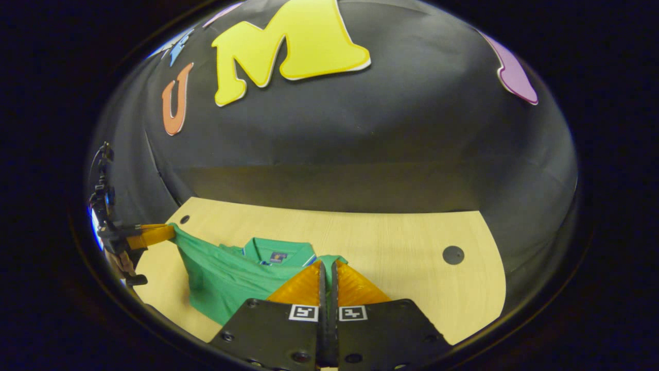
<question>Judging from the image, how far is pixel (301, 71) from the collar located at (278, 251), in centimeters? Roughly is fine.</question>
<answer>39 centimeters</answer>
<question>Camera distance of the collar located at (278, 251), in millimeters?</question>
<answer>325 millimeters</answer>
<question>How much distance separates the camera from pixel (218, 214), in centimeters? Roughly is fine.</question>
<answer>45 centimeters</answer>
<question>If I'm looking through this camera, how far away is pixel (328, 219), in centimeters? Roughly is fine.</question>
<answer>39 centimeters</answer>
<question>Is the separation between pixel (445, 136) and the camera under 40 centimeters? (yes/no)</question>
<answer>yes</answer>
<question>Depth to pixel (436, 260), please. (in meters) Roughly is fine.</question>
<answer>0.24 meters</answer>
